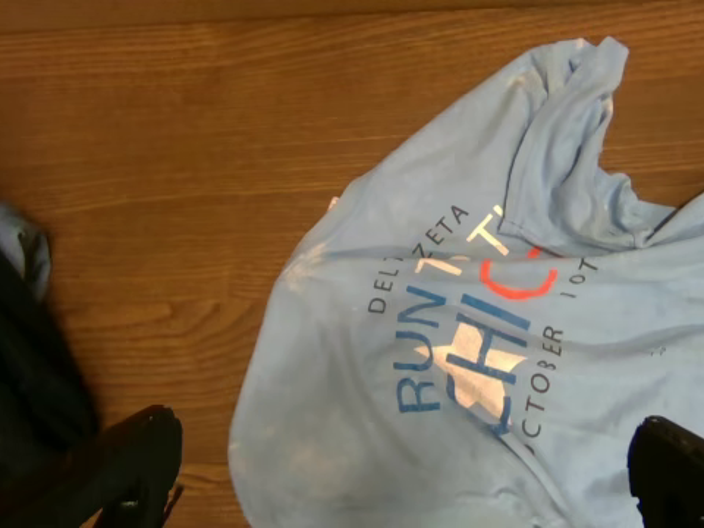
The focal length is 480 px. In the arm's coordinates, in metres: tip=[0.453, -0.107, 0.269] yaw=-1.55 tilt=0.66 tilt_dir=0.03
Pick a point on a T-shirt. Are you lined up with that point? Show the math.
T-shirt: at (514, 308)
Where the gripper would land if lowered straight down: (410, 383)
Offset right in the image ≈ 0.078 m
Offset up in the image ≈ 0.055 m
Image right, in the arm's axes = (cos(yaw), sin(yaw)) = (cos(-1.55), sin(-1.55)) = (0.021, -1.000)
Image up, in the arm's axes = (-sin(yaw), cos(yaw)) = (1.000, 0.021)
Move = offset right * image right + offset up * image up = 0.078 * (0.021, -1.000) + 0.055 * (1.000, 0.021) = (0.057, -0.077) m
Target = tip + move = (0.453, -0.107) + (0.057, -0.077) = (0.510, -0.184) m
Length of the move = sqrt(0.057^2 + (-0.077)^2) = 0.096 m
Lined up (within 0.02 m)? 0.096 >= 0.02, so no
